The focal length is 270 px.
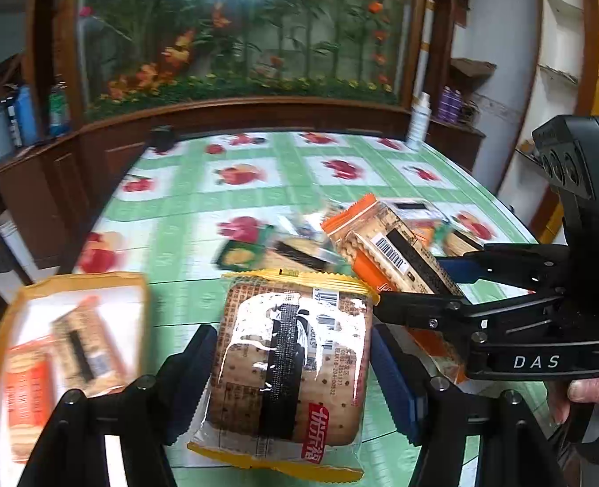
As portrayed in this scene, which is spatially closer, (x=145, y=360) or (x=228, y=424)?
(x=228, y=424)

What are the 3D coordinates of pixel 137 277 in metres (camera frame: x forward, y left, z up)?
(0.214, 0.146, -0.029)

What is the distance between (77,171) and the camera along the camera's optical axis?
100.3 centimetres

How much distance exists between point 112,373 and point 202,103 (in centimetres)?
122.1

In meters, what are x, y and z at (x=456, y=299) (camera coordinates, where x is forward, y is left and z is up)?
(0.114, -0.076, -0.026)

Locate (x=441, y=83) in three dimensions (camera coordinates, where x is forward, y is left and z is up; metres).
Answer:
(1.231, -0.829, 0.949)

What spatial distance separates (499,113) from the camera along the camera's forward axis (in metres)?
1.221

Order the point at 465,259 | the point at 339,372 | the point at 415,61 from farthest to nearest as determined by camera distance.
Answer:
the point at 415,61 → the point at 465,259 → the point at 339,372

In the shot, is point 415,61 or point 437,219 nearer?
point 437,219

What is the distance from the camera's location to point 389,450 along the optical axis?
156 mm

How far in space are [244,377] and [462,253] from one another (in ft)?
1.125

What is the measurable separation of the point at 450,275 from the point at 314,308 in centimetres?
11.3

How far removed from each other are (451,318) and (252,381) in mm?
91

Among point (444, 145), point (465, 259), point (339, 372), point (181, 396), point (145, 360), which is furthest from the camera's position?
point (444, 145)

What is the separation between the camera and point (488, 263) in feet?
0.499

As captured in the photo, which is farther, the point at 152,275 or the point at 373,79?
the point at 373,79

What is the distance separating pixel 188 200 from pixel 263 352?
0.355 metres

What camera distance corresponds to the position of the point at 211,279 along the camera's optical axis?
280 millimetres

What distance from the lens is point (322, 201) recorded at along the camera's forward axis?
41.9 cm

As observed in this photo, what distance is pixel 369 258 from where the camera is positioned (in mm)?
148

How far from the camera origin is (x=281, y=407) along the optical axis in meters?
0.091

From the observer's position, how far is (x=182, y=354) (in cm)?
8.6

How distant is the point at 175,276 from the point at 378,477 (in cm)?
27.8
